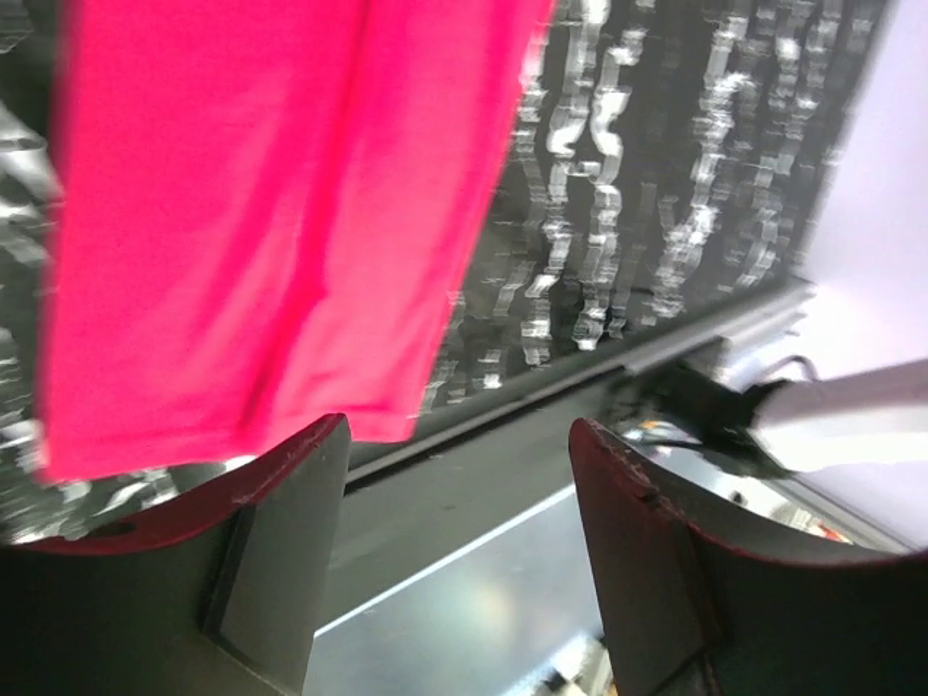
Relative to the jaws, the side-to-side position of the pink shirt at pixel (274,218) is 9.2 centimeters to the left.
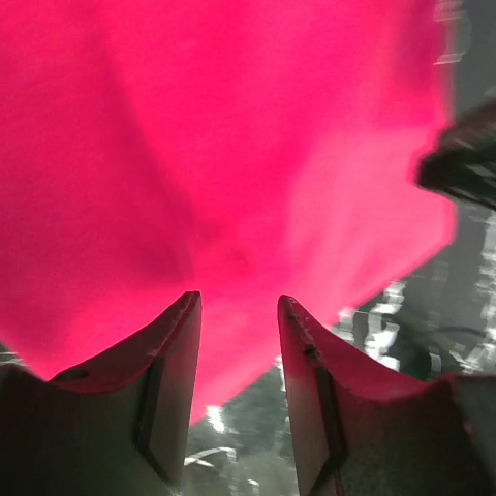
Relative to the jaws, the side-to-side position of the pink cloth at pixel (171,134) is 2.3 centimeters to the left.
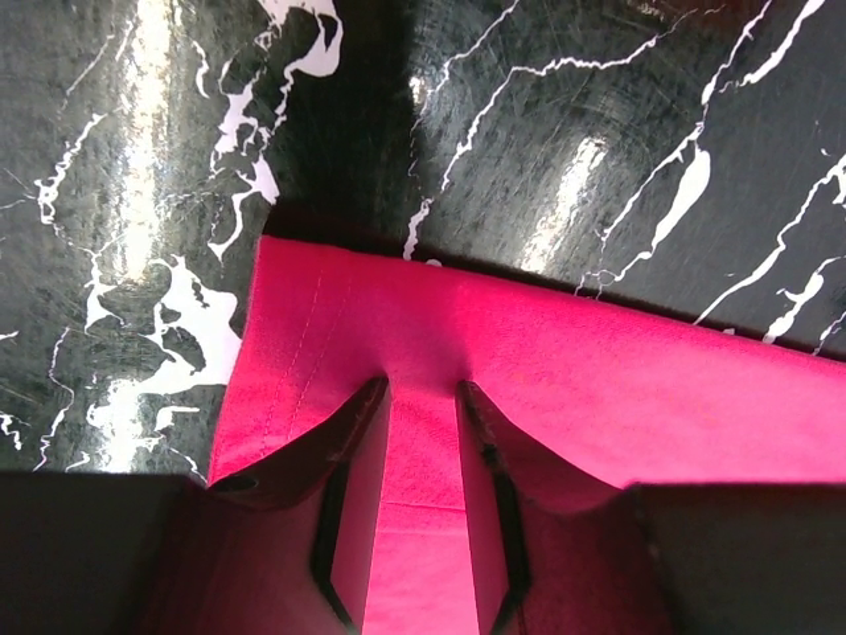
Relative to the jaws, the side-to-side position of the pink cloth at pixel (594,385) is 5.7 centimeters to the right.
